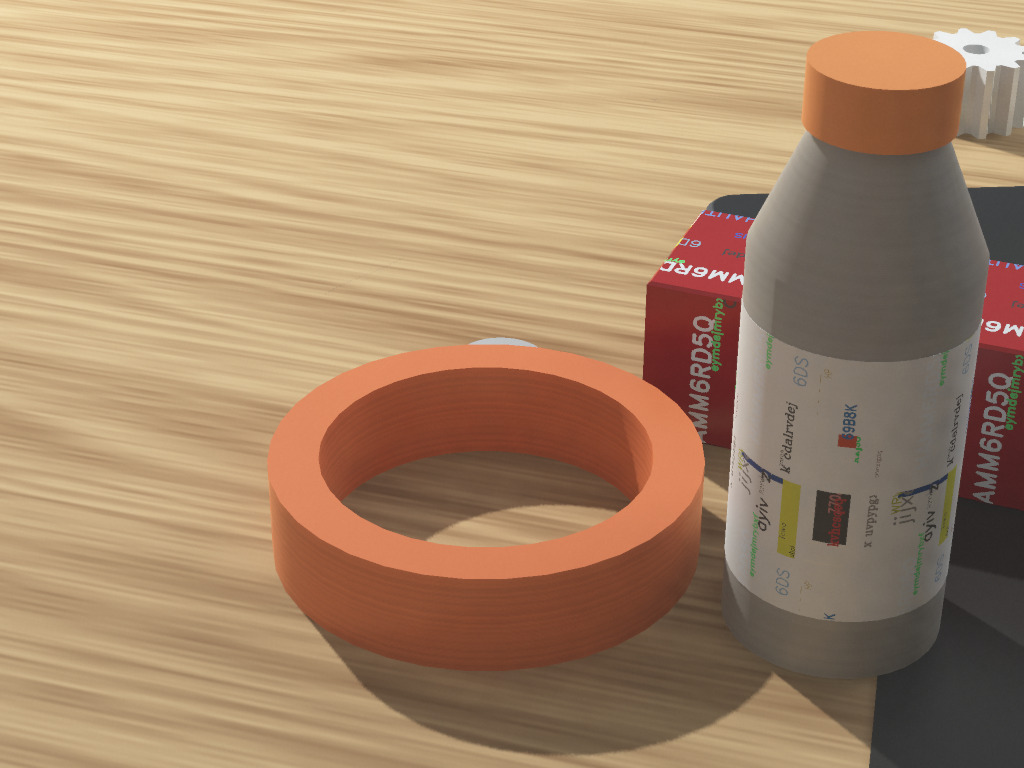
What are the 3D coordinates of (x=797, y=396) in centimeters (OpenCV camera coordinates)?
(5.6, 0.2, 41.2)

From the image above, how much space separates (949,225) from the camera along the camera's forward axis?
39.8 cm

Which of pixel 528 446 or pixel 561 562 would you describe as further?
pixel 528 446

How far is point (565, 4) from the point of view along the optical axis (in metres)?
0.792

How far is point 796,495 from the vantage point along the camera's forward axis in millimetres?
422

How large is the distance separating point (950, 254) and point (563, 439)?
0.139 m

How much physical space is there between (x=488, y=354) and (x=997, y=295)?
0.404 feet

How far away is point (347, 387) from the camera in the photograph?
49.9 cm

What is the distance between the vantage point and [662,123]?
0.695 m

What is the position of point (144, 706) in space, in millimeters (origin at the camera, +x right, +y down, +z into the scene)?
(-76, 67, 434)

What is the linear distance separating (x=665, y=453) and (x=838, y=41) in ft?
0.366

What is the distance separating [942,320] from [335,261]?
0.247m

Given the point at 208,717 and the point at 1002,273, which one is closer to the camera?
the point at 208,717

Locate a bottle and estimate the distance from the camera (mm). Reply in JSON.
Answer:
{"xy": [855, 367], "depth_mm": 403}

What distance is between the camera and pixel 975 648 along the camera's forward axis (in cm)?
45.1

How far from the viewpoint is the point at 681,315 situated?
505 millimetres

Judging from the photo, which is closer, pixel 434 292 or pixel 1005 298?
pixel 1005 298

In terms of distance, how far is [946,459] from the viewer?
0.422 metres
